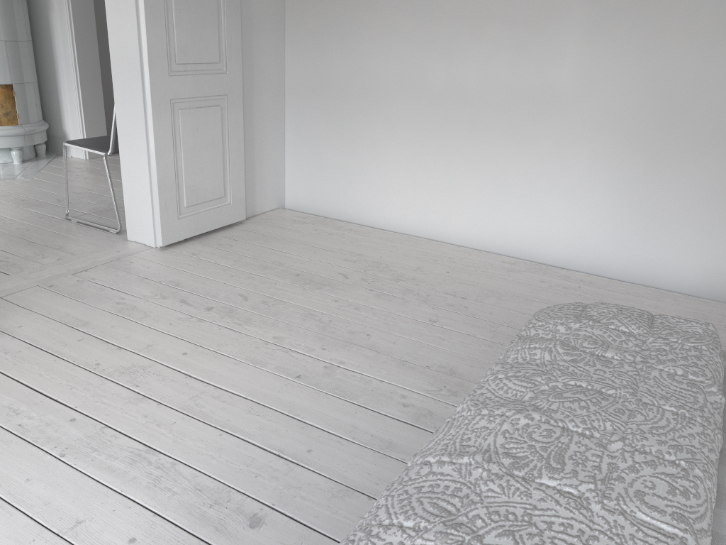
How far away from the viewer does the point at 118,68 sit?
3.13 m

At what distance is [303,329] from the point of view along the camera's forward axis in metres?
2.53

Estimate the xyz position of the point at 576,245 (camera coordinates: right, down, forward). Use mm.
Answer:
(1134, -133, 3337)

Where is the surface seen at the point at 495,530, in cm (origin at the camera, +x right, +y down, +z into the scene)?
(15, 30, 72)

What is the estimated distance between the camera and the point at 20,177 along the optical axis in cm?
473

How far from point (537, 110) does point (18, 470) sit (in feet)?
9.05

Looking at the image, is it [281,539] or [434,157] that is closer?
[281,539]

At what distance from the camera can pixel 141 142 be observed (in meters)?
3.20

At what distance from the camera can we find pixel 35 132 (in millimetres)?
5143

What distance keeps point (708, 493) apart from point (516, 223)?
2740mm

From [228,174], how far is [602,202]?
2062mm

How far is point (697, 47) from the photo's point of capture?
2.81 meters

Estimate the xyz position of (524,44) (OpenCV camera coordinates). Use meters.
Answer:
(0.82, -1.14, 3.19)

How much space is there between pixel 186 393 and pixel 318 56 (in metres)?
2.46

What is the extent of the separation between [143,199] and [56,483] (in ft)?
6.39

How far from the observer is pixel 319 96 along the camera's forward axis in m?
3.90

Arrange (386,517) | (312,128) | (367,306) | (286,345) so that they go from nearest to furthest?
(386,517) < (286,345) < (367,306) < (312,128)

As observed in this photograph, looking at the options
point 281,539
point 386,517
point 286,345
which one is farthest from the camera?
point 286,345

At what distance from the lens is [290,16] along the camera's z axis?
3.84 m

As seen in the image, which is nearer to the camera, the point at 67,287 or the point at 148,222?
the point at 67,287

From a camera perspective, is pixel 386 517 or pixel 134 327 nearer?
pixel 386 517

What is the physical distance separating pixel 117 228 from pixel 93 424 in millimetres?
2020

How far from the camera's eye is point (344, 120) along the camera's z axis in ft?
12.7
